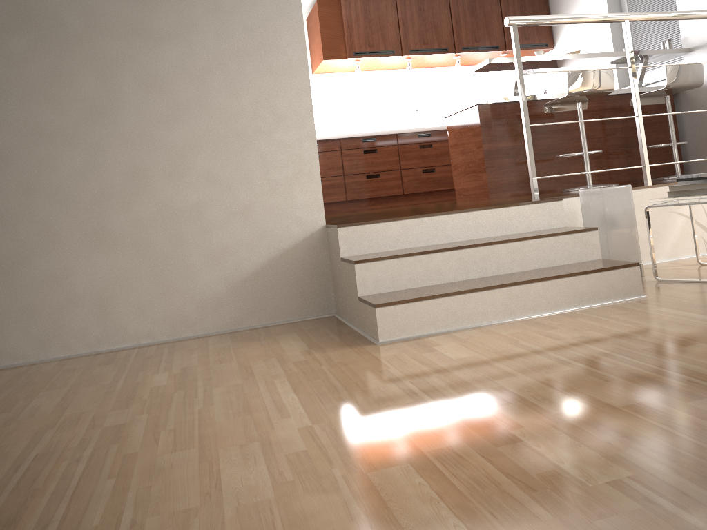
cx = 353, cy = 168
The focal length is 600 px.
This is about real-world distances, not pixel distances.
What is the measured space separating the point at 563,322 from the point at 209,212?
1659 mm

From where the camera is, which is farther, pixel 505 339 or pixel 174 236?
pixel 174 236

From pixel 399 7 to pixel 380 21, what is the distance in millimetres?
276

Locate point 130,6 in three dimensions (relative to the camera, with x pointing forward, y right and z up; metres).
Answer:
(2.90, -1.07, 0.78)

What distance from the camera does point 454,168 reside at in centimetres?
526

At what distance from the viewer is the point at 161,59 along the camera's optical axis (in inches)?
115

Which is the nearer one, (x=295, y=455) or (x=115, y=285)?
(x=295, y=455)

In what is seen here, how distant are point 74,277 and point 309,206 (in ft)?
3.70

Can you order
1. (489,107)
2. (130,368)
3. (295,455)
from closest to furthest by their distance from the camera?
(295,455)
(130,368)
(489,107)

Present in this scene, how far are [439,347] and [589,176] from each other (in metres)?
2.77

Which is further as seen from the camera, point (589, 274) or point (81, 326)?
point (81, 326)

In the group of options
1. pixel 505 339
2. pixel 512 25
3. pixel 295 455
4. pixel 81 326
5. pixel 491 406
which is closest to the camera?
pixel 295 455

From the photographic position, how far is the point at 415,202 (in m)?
6.36

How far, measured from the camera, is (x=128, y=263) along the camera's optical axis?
280 cm

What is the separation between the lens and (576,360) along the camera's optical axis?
1.82 metres

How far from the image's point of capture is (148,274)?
9.26 feet

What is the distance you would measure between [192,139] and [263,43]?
0.60m

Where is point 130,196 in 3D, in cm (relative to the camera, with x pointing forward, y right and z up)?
(283, -104, -13)

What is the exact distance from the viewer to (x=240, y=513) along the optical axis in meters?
1.12

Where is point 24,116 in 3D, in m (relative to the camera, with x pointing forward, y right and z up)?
(2.75, -1.49, 0.24)

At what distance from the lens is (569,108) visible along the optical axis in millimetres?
4687

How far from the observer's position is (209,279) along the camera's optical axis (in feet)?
9.48

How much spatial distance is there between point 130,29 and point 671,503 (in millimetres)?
2759
